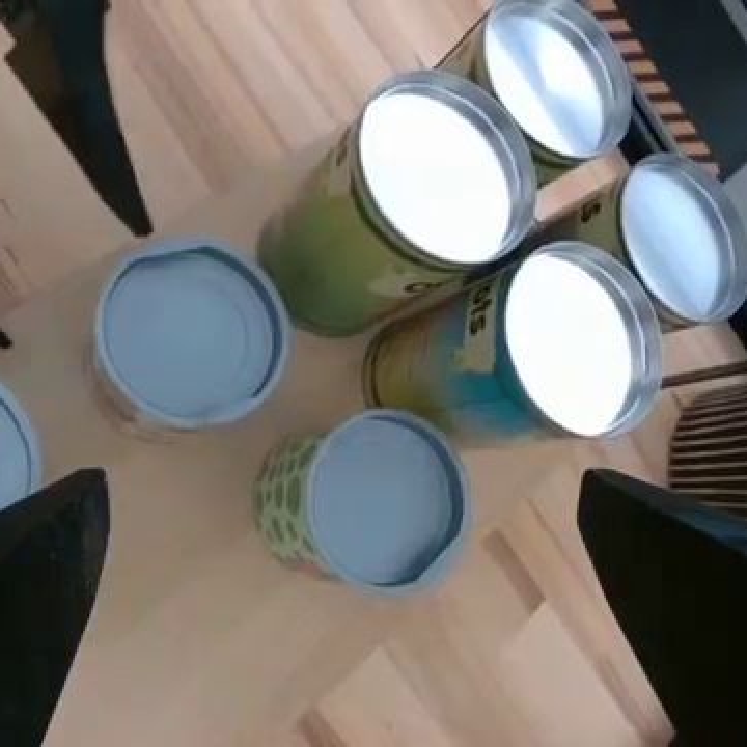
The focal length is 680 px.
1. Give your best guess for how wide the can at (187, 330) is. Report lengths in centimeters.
Close to 6.5cm.
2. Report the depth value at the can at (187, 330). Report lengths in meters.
It's roughly 0.219m from the lens.
